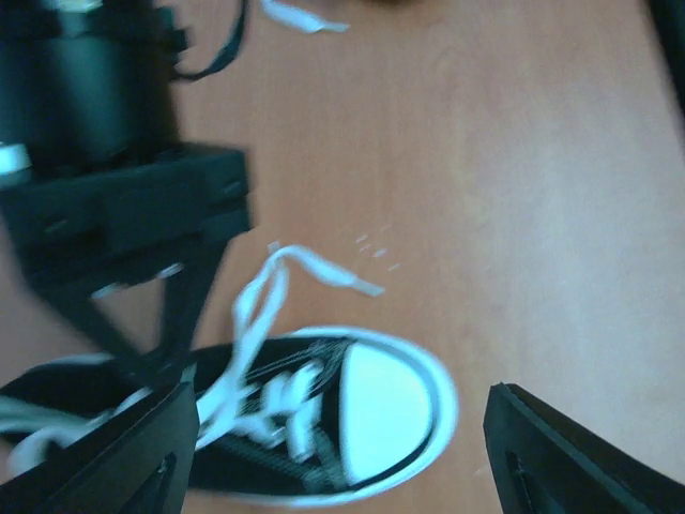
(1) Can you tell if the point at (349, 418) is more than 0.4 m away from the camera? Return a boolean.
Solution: false
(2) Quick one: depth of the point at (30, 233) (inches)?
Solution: Depth: 3.8 in.
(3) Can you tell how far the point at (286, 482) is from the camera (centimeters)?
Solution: It's about 21.3 cm away.
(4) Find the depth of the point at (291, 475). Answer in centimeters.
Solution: 21.3 cm from the camera.
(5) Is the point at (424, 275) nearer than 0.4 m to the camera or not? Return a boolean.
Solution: true
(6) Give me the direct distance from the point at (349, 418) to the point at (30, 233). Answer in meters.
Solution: Around 0.160 m, point to point.
